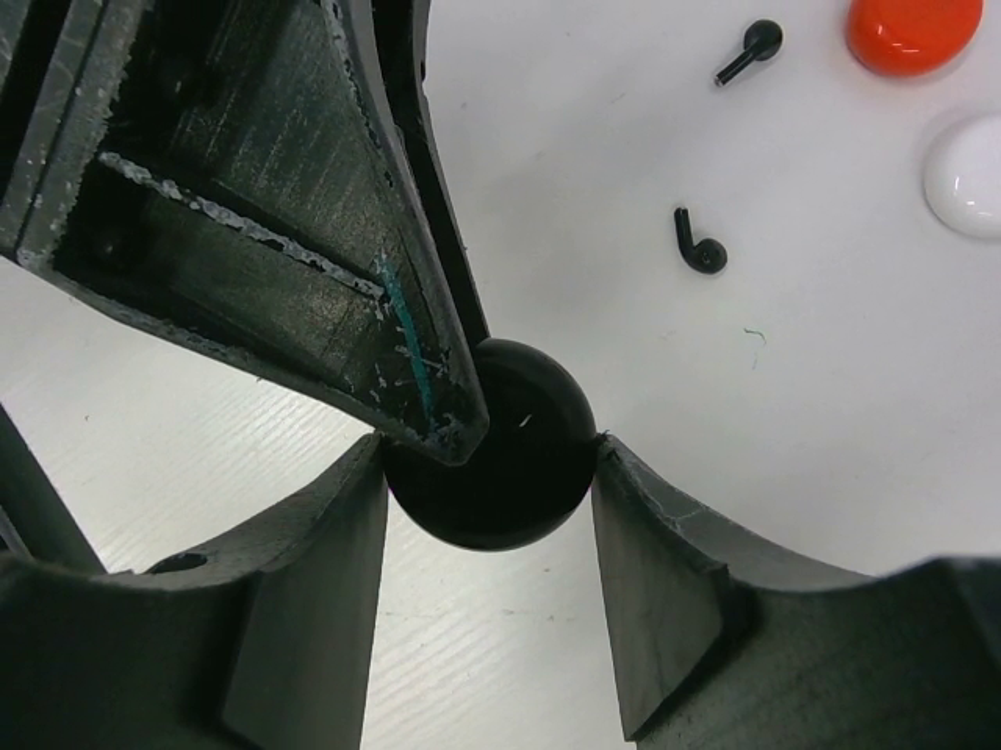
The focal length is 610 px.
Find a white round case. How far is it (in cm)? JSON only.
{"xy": [968, 175], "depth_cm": 24.5}
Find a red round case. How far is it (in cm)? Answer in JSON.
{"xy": [912, 28], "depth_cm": 24.9}
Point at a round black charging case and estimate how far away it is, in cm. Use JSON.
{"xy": [493, 446], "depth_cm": 13.2}
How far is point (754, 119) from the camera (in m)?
0.27
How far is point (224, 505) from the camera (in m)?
0.28
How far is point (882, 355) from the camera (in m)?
0.26
